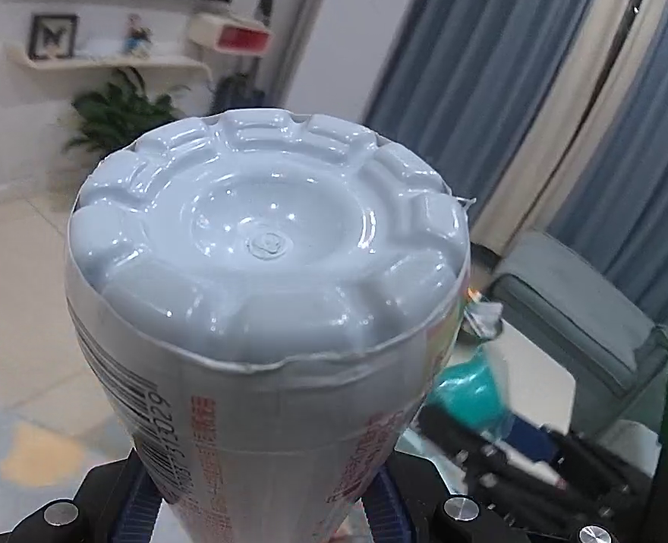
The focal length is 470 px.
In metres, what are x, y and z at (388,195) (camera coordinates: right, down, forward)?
(0.009, -0.012, 0.074)

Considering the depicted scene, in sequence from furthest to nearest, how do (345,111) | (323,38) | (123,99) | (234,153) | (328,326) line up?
1. (345,111)
2. (323,38)
3. (123,99)
4. (234,153)
5. (328,326)

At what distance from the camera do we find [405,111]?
2708 mm

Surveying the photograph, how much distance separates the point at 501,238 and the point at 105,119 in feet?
7.180

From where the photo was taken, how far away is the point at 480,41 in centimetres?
235.2

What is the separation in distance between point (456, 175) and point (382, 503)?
9.034ft

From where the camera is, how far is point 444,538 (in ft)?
0.240

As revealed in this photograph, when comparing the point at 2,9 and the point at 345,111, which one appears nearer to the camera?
the point at 2,9

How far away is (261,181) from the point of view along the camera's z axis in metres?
0.075

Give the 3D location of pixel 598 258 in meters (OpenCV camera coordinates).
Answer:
(1.577, -0.103, 2.454)

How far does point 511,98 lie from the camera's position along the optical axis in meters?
2.369

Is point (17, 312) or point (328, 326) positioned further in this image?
point (17, 312)

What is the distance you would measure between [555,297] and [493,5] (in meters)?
1.681

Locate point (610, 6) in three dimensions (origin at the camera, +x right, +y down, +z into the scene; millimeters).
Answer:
(1577, -1460, 1932)

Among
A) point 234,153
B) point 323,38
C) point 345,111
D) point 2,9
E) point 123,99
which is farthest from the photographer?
point 345,111

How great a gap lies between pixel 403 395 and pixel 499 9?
2827 mm

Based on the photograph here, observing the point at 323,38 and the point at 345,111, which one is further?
the point at 345,111

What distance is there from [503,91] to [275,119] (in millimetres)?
2700

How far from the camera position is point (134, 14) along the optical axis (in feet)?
5.129

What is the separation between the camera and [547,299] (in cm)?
162.0

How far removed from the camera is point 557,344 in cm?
162.0

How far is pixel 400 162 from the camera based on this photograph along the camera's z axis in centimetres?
7.9
